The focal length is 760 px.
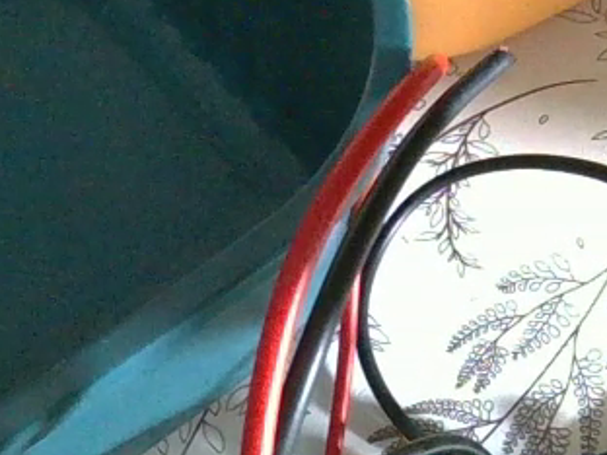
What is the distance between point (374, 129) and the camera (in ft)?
0.282

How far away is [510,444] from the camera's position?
0.485ft

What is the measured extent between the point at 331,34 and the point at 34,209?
85 millimetres

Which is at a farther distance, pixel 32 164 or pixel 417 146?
pixel 32 164

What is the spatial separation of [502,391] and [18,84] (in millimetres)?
144

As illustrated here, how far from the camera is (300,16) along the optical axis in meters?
0.150

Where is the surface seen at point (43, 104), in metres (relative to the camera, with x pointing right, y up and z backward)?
(-0.068, 0.032, -0.196)

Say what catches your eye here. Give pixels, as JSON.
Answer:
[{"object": "teal tray", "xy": [195, 347]}, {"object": "single red cable", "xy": [283, 347]}]

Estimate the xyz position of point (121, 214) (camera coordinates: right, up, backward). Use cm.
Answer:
(-4.3, 0.3, -17.7)

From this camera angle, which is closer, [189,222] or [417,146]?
[417,146]

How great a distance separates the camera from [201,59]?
194 millimetres

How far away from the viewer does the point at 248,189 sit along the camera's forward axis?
0.178 m

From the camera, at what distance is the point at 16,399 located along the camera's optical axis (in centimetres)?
8.7

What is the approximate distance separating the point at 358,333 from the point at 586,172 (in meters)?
0.066

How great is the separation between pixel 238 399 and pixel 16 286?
0.058 metres

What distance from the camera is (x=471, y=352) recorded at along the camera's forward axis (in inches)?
6.22

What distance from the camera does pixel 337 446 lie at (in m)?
0.145
